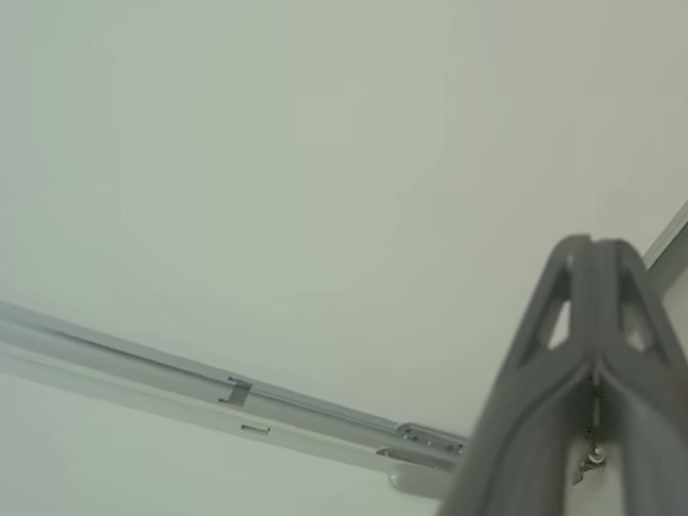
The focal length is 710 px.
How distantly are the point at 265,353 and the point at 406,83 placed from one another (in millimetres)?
491

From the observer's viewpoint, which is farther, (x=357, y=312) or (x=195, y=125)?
(x=357, y=312)

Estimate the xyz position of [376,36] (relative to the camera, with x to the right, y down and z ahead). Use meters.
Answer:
(0.033, -0.242, 0.788)

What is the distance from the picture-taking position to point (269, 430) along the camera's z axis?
1.068 m

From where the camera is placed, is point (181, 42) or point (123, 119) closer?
point (181, 42)

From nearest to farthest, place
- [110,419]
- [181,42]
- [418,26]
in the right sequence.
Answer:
[418,26] → [181,42] → [110,419]

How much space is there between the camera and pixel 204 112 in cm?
88.9

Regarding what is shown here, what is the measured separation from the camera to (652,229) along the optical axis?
0.868 meters

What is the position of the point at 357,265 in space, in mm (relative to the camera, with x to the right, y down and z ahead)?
(20, 10, 994)

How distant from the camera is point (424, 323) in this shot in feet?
3.411

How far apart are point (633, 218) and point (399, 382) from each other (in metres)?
0.450

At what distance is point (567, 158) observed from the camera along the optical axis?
0.832m

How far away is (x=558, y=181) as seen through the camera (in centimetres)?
85.3

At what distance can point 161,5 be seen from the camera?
0.817 m

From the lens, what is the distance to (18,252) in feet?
3.512

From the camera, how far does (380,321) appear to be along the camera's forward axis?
1052 millimetres

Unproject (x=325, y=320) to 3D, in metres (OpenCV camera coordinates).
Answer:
(-0.021, 0.087, 1.065)

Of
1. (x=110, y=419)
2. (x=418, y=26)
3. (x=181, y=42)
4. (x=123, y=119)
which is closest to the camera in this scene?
(x=418, y=26)

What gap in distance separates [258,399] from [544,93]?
25.08 inches

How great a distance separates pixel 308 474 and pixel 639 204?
0.578m

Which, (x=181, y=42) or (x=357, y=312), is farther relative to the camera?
(x=357, y=312)

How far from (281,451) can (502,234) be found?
1.395ft

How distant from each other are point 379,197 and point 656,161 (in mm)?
353
